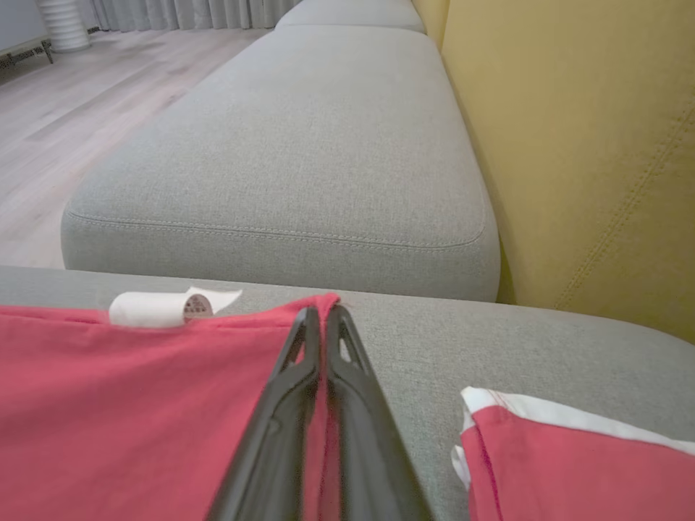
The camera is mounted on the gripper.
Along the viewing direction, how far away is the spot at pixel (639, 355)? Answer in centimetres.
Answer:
Roughly 25.7 cm.
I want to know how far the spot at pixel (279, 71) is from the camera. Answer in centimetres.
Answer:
The depth is 70.4 cm.
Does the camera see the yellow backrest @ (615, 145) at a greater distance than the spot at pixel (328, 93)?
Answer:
nope
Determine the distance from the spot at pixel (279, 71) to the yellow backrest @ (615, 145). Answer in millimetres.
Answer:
~588 mm
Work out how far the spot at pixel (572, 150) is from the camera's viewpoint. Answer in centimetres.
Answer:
Its depth is about 37.2 cm.
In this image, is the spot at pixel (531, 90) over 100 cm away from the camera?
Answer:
nope
